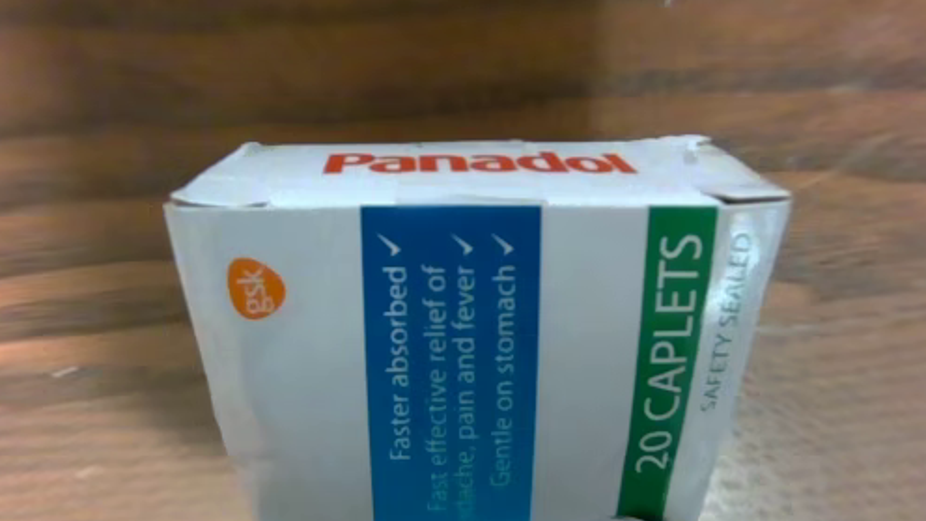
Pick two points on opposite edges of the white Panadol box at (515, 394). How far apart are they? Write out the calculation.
True size ~ 5.0 cm
Edges: (213, 400), (735, 391)
Apparent size = sqrt((735 - 213)**2 + (400 - 391)**2) = 522 px
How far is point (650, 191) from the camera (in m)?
0.053
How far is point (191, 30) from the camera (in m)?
0.080
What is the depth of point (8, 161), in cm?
8.5
